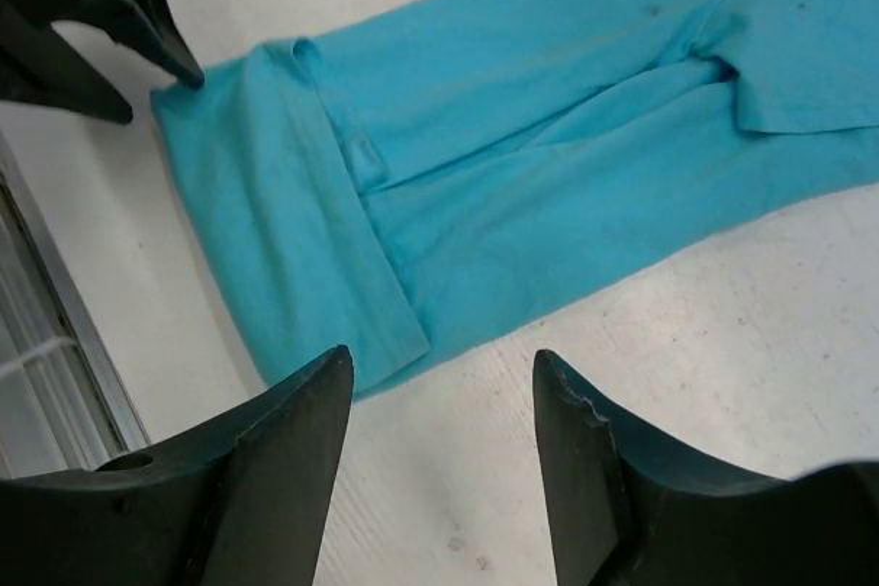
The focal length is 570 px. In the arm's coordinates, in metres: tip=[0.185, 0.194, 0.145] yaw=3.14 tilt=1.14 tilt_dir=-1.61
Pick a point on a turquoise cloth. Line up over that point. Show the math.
Turquoise cloth: at (408, 182)
Spot straight below the gripper: (430, 400)
Offset right in the picture ≈ -0.014 m
Offset up in the picture ≈ 0.110 m
Picture right, in the arm's axes = (cos(yaw), sin(yaw)) = (cos(3.14), sin(3.14)) = (-1.000, 0.002)
Picture up, in the arm's axes = (-sin(yaw), cos(yaw)) = (-0.002, -1.000)
Move = offset right × picture right + offset up × picture up = -0.014 × (-1.000, 0.002) + 0.110 × (-0.002, -1.000) = (0.014, -0.110) m
Goal = tip + move = (0.185, 0.194) + (0.014, -0.110) = (0.199, 0.084) m
Length of the move = √(0.014² + (-0.110)²) = 0.111 m
Lined up to begin with (within 0.02 m)? 0.111 ≥ 0.02, so no
